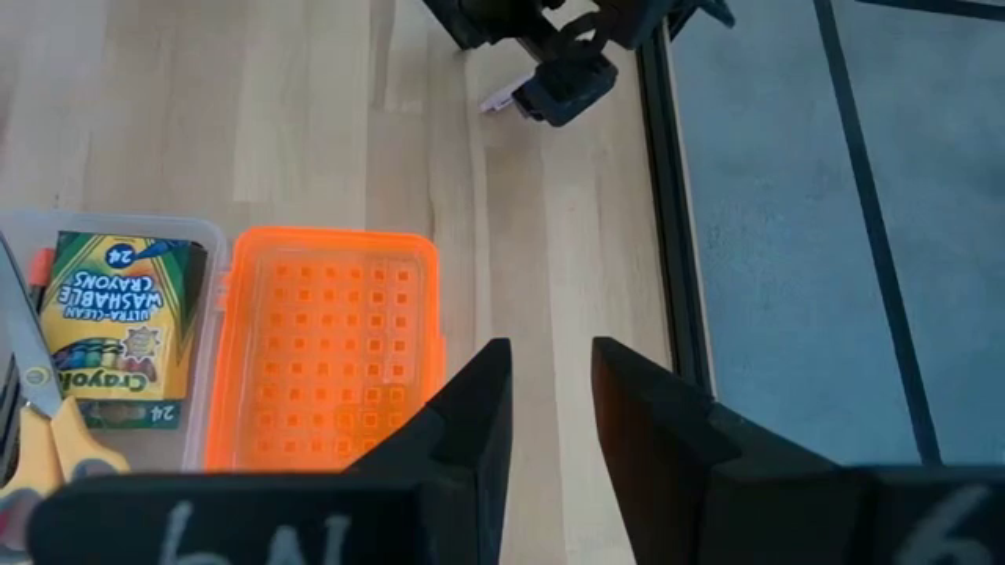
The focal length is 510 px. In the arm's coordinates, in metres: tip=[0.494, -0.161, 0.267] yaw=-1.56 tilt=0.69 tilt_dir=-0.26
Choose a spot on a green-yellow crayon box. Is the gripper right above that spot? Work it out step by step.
Green-yellow crayon box: at (118, 331)
Spot straight below the gripper: (431, 418)
Error right in the picture ≈ -0.188 m
Error up in the picture ≈ 0.043 m
Picture right, in the arm's axes = (cos(yaw), sin(yaw)) = (cos(-1.56), sin(-1.56)) = (0.011, -1.000)
Picture up, in the arm's axes = (-sin(yaw), cos(yaw)) = (1.000, 0.011)
Move = error right × picture right + error up × picture up = -0.188 × (0.011, -1.000) + 0.043 × (1.000, 0.011) = (0.041, 0.188) m
Target = tip + move = (0.494, -0.161) + (0.041, 0.188) = (0.535, 0.027) m
Distance to move = √(0.041² + 0.188²) = 0.192 m
Lined up (within 0.02 m)? 0.192 ≥ 0.02, so no
